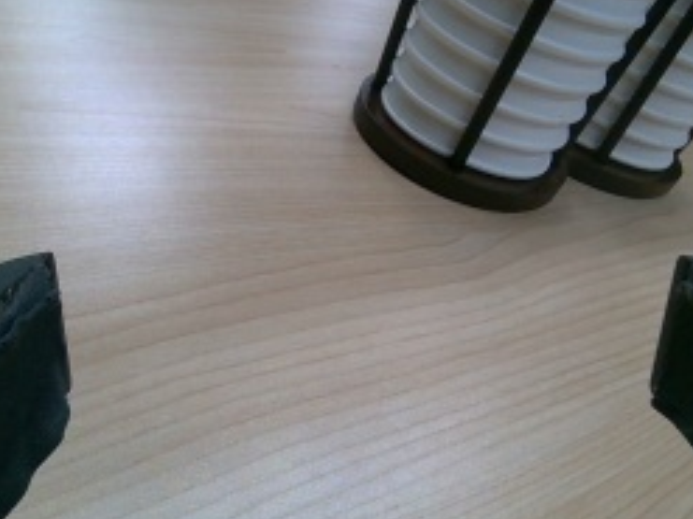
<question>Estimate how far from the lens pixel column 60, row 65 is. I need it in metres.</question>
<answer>Maybe 0.247 metres.</answer>
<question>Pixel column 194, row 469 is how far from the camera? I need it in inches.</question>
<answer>Approximately 5.5 inches.</answer>
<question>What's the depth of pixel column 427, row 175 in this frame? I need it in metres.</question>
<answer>That's 0.262 metres.</answer>
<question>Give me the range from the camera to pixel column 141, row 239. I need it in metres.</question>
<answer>Its depth is about 0.188 metres.</answer>
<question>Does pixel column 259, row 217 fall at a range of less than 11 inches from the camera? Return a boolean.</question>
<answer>True</answer>
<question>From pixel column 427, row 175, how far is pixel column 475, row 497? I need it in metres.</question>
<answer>I'd say 0.142 metres.</answer>
